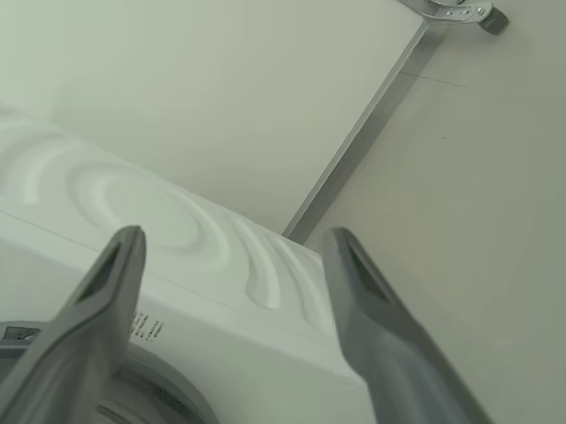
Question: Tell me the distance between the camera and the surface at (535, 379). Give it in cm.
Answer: 55.5cm.

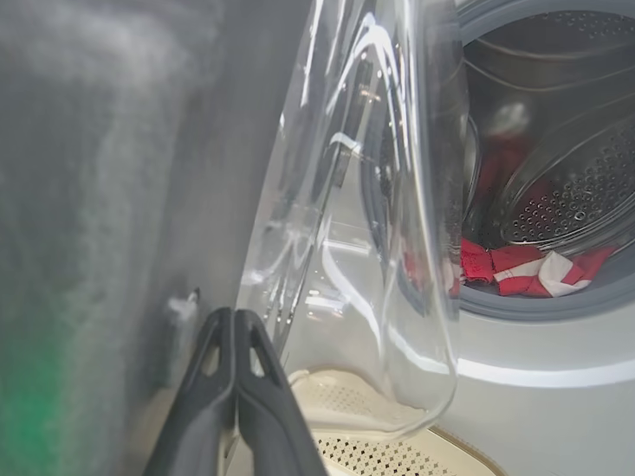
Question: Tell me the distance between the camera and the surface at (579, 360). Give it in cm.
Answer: 47.8cm.

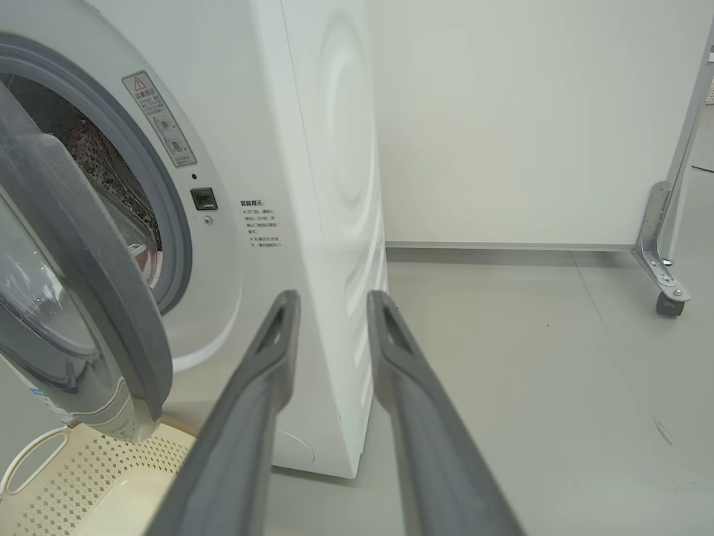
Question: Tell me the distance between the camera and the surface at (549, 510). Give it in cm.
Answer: 48.8cm.

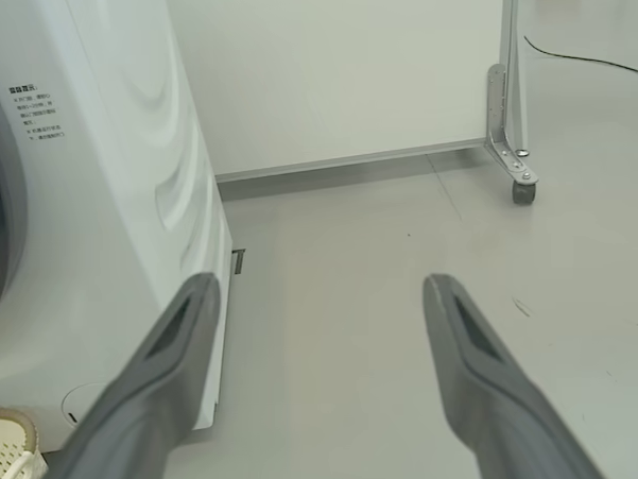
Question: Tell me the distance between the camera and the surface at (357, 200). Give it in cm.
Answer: 104.0cm.

